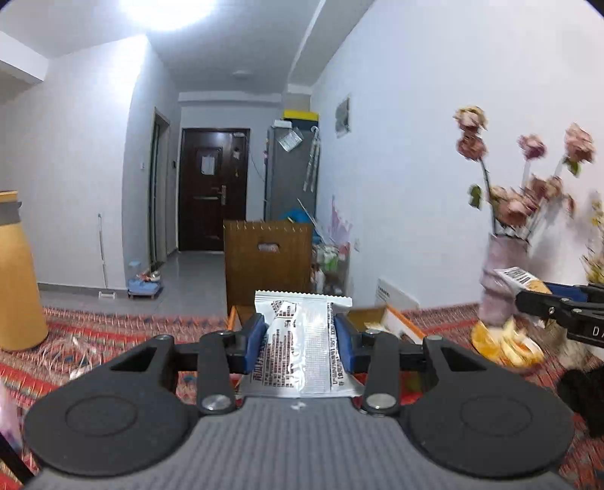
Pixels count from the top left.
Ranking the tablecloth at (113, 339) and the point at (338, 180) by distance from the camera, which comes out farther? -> The point at (338, 180) is the farther one.
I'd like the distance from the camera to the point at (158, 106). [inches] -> The point at (158, 106) sits about 114 in away.
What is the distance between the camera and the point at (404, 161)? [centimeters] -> Looks like 134 cm.
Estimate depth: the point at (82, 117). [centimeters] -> Estimated at 194 cm.
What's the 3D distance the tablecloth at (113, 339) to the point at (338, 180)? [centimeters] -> About 218 cm.
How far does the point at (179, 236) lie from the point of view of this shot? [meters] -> About 4.44 m.
